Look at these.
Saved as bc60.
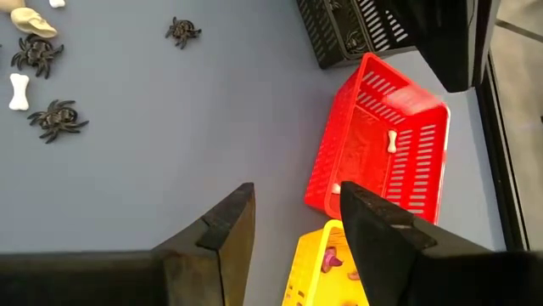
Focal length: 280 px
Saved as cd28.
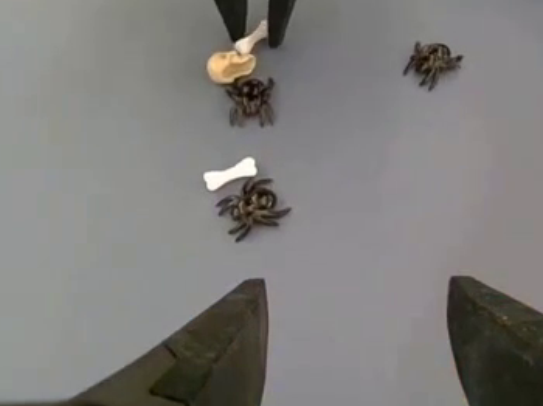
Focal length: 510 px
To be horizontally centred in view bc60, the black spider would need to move right.
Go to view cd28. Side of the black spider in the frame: right.
